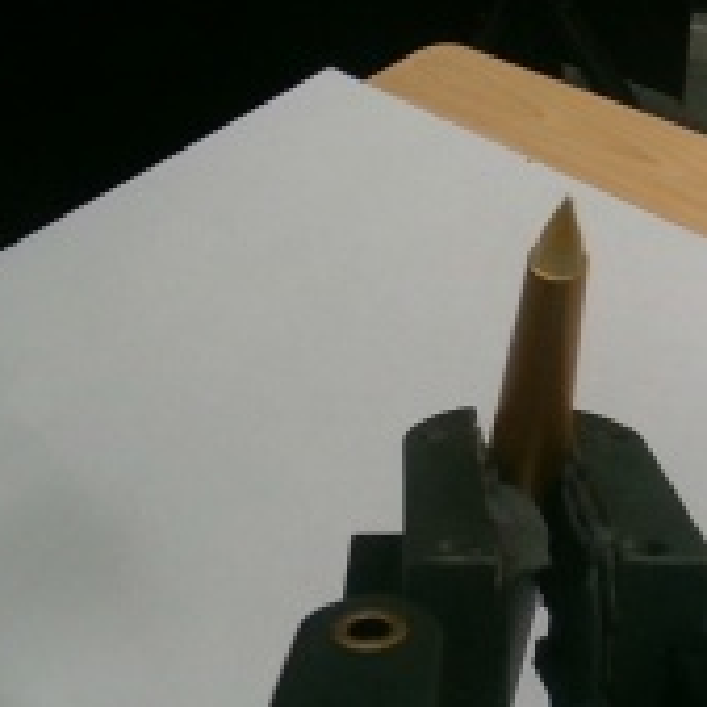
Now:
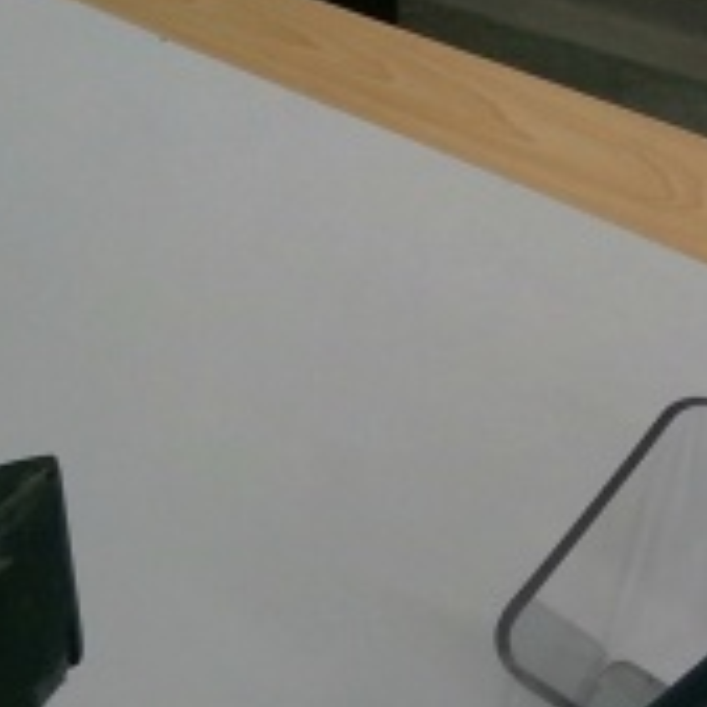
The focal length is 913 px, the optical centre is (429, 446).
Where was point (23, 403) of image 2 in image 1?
hidden
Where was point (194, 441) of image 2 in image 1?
hidden
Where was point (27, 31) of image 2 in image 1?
[416, 152]
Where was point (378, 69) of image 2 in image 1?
out of view
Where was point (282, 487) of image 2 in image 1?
hidden
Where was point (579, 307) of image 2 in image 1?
out of view
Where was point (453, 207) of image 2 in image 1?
out of view
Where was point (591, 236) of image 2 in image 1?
out of view
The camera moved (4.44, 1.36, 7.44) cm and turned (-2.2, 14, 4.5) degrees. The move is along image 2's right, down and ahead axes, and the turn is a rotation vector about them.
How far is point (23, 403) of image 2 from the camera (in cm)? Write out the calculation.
Match in image 1: hidden, so can't triangulate
Depth ≈ 29.4 cm
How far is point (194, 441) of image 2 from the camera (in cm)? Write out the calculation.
Match in image 1: hidden, so can't triangulate
Depth ≈ 28.2 cm
